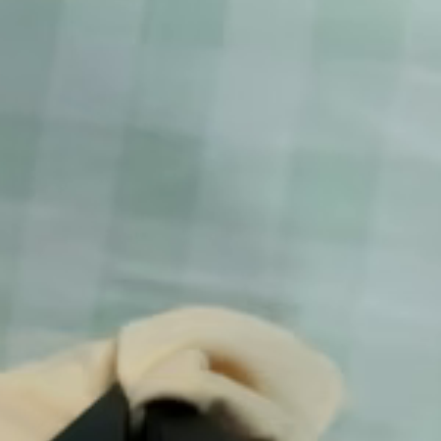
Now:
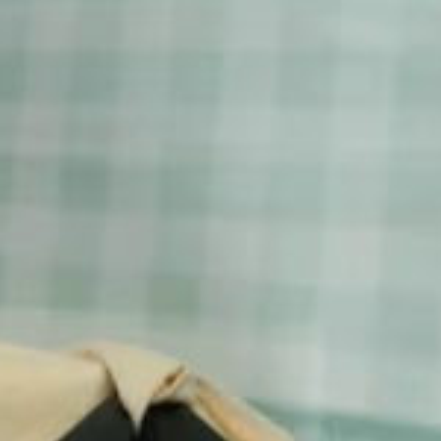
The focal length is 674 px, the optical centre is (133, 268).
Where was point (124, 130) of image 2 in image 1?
[6, 243]
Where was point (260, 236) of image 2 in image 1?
hidden
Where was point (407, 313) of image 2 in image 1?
out of view
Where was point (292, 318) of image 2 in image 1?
out of view
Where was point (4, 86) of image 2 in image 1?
out of view
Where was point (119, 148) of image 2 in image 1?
out of view
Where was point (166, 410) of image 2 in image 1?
on the gripper
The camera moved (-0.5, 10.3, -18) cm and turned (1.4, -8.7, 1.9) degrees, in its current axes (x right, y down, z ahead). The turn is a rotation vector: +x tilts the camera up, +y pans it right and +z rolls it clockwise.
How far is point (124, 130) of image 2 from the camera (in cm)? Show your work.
Same point in image 1: (6, 243)
Lens distortion: small
With the camera's turn undone = (6, 243) rotated by (-1.4, 8.7, -1.9) degrees = (109, 262)
Shift in y = 262 - 130 = 132 px
Pixels from centre = 262 - 268 = -6 px
Depth = (focal length * move down - pixels from centre * move ahead) / shift = (674 * 10.3 - (-6) * (-18)) / 132 = (6942.2 - 108) / 132 = 6834.2 / 132 = 51.8 cm
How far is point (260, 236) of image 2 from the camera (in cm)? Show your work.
Same point in image 1: hidden, so can't triangulate
Depth by eye ~ 48.1 cm
